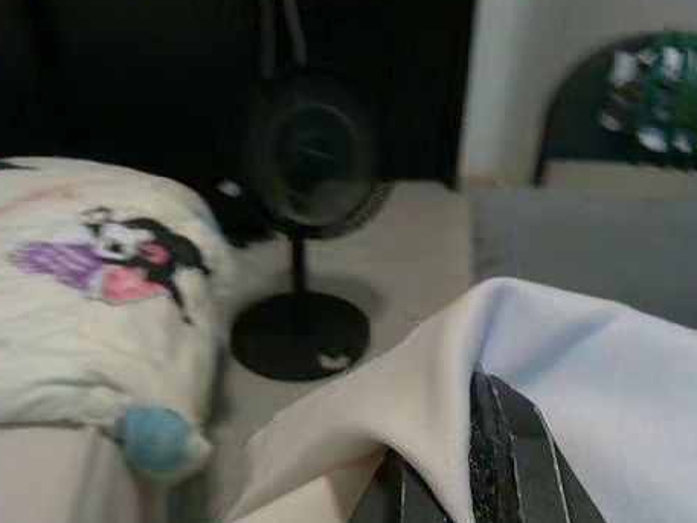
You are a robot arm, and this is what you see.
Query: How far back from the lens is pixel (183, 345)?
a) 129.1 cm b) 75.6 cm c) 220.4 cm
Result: b
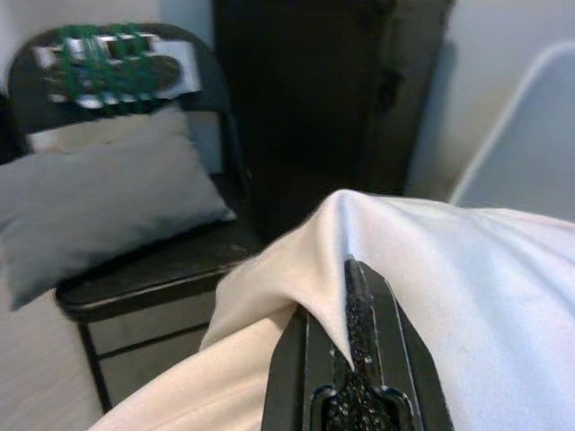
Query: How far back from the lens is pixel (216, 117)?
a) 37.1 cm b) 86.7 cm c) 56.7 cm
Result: b
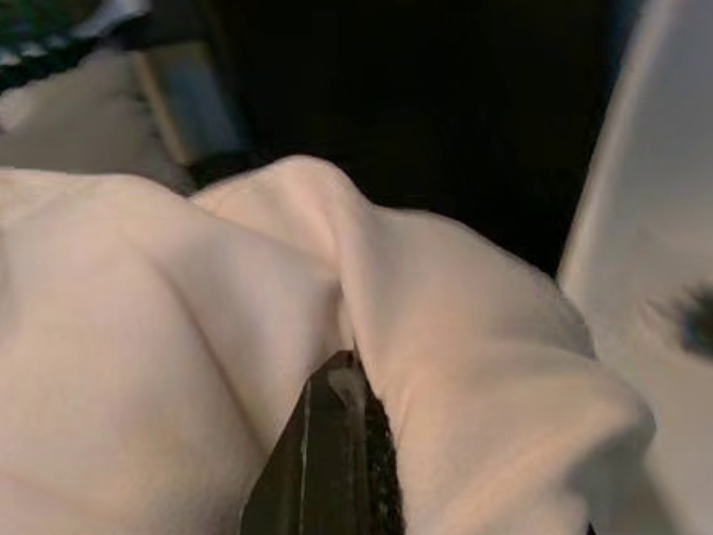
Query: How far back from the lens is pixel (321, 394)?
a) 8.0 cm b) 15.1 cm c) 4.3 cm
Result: a
